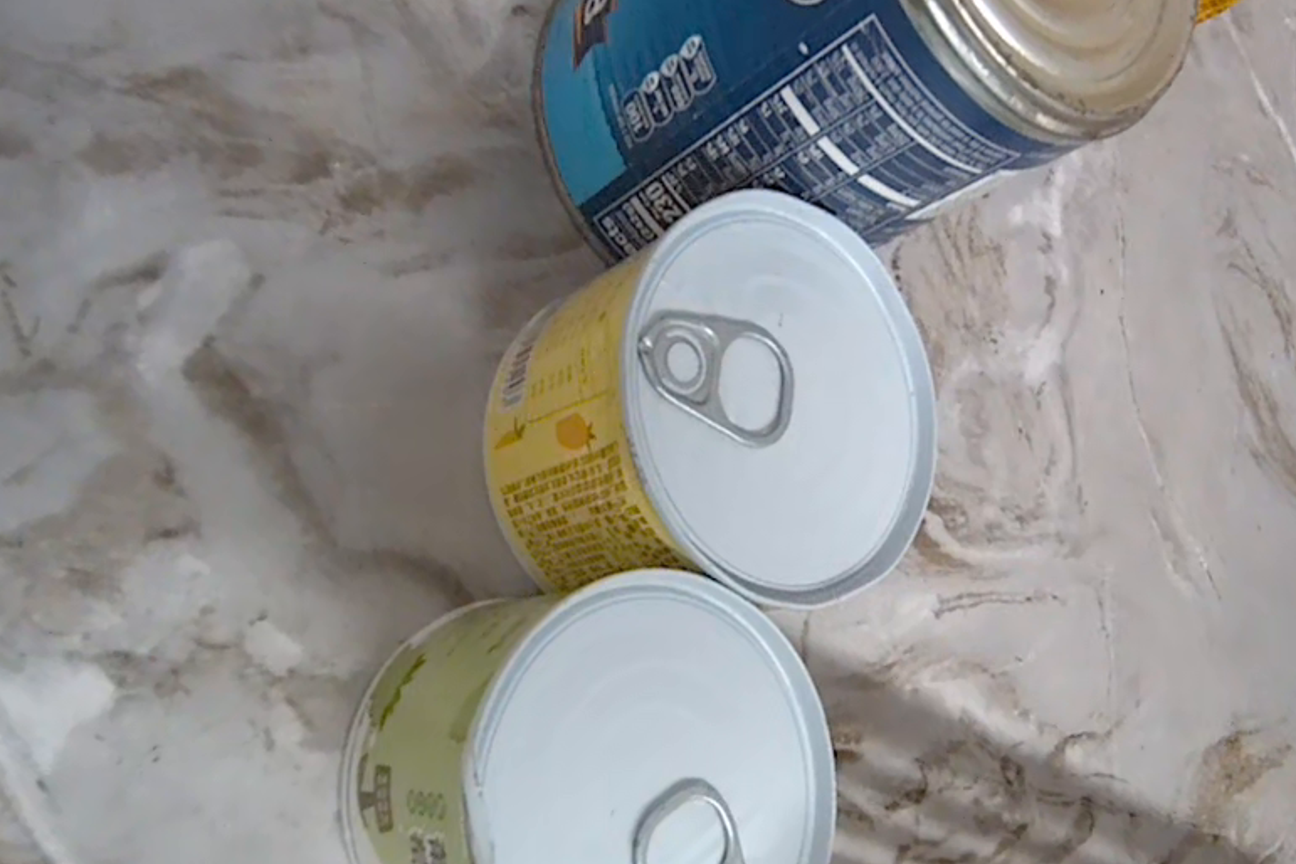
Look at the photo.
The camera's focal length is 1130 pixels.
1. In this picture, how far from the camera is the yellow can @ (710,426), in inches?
8.1 inches
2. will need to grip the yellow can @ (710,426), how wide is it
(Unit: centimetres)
9.0 centimetres
